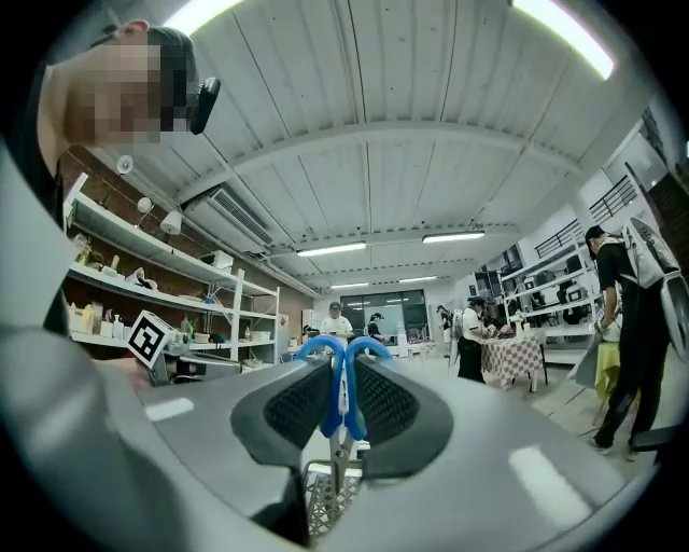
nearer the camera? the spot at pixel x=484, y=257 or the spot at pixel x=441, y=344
The nearer one is the spot at pixel x=484, y=257.
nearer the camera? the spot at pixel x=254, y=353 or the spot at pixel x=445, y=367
The nearer one is the spot at pixel x=254, y=353.
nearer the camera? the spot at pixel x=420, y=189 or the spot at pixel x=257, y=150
The nearer one is the spot at pixel x=257, y=150.
